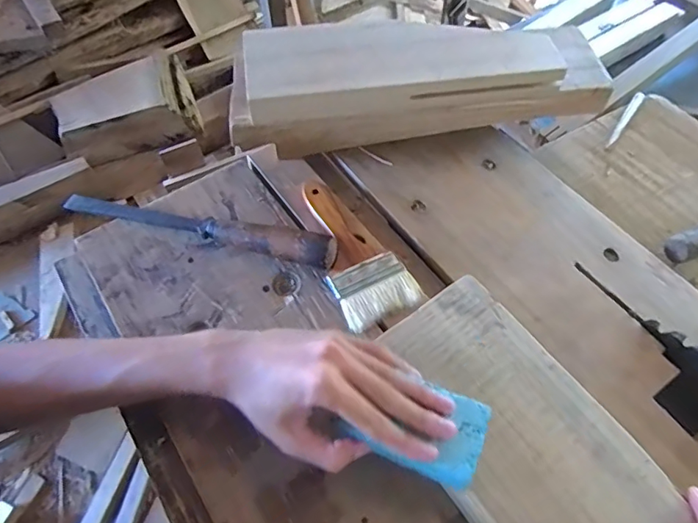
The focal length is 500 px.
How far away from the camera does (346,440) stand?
0.354 meters

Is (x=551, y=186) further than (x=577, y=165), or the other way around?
(x=577, y=165)

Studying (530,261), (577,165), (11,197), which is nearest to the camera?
(530,261)

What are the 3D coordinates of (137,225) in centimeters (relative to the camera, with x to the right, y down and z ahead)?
(-22.6, -3.9, 53.7)

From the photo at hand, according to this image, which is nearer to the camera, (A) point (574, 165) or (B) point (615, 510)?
(B) point (615, 510)

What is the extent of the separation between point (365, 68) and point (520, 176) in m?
0.217

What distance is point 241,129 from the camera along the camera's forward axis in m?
0.530

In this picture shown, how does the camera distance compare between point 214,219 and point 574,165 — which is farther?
point 574,165

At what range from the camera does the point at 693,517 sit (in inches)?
13.67

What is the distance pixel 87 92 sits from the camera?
5.422 feet

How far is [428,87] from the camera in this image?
0.509m

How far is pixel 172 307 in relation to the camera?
0.488 m

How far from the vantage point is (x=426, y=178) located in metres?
0.574

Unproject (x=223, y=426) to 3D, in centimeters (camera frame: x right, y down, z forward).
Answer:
(-10.7, 14.1, 42.9)

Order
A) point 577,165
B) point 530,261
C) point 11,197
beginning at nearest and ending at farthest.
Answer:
1. point 530,261
2. point 577,165
3. point 11,197

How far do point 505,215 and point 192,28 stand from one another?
1783 millimetres

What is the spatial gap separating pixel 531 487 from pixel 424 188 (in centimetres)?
32.4

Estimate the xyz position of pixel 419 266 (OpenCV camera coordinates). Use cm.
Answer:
(7.6, 0.5, 53.9)

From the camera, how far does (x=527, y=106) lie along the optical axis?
0.567 meters

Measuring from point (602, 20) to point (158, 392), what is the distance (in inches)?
33.55

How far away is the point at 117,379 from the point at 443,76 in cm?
40.9

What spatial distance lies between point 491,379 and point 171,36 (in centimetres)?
195.2

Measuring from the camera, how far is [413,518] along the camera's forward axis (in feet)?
1.266
